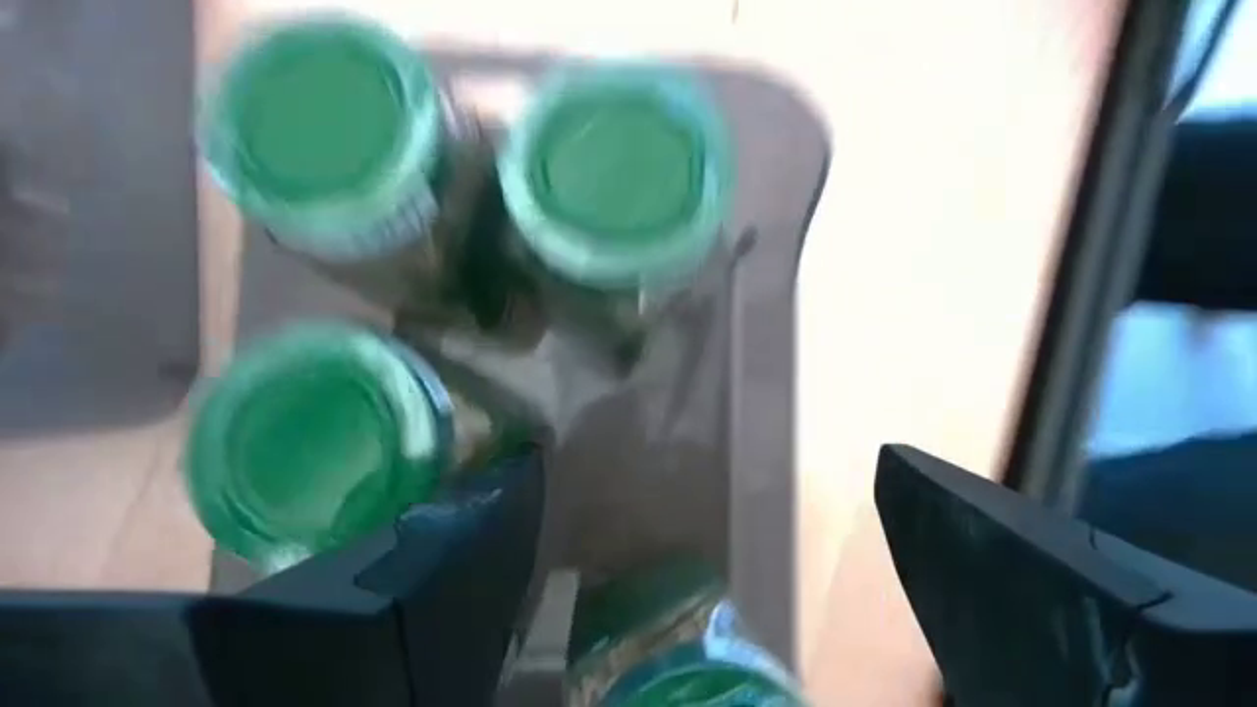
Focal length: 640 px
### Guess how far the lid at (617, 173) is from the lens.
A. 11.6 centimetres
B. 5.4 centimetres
A

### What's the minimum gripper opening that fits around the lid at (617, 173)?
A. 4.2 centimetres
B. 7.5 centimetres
A

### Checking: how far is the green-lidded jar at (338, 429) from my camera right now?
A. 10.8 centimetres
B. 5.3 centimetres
A

